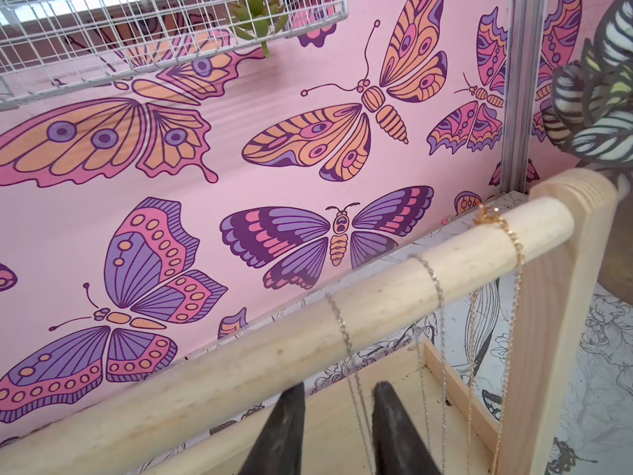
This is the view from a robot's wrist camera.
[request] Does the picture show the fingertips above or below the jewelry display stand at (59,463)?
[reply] In the picture, the fingertips are above the jewelry display stand at (59,463).
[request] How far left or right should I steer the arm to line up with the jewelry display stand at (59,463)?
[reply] Roughly 63 millimetres left for the jewelry display stand at (59,463).
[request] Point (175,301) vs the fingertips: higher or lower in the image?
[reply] In the image, point (175,301) appears higher than the fingertips.
